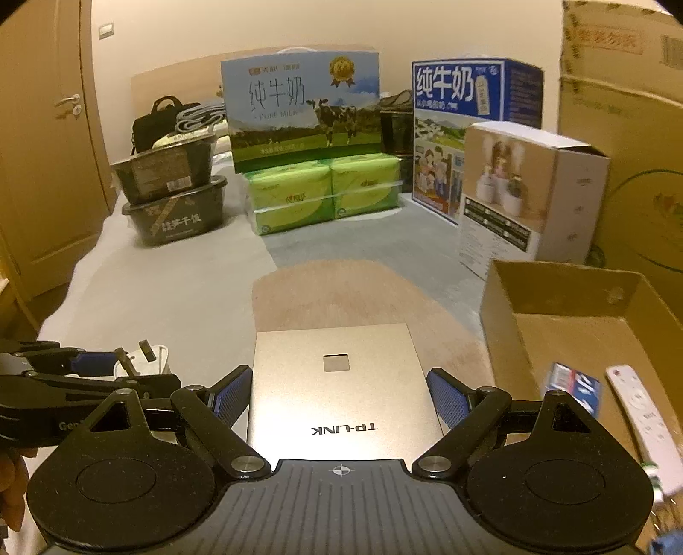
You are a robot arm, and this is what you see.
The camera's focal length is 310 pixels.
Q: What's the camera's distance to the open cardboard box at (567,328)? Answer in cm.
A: 27.4 centimeters.
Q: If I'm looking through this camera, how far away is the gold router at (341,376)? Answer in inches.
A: 5.1 inches.
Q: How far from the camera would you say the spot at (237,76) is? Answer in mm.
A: 391 millimeters.
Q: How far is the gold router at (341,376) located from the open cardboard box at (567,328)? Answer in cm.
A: 28.0 centimeters.
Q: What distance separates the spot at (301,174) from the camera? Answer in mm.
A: 461 millimeters.
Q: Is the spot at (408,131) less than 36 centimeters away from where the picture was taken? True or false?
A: False.
